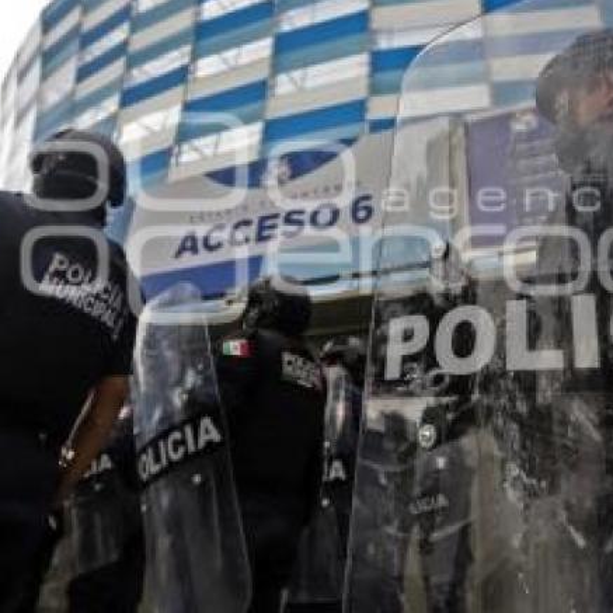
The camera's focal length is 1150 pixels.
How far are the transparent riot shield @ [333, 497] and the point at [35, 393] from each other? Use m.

1.391 m

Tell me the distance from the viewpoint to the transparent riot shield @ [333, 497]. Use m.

3.423 m

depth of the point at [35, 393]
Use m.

2.216 m

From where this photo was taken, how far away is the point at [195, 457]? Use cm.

269.0 cm

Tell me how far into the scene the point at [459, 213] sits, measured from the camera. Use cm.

194.3 cm

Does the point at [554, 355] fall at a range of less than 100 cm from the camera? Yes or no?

no

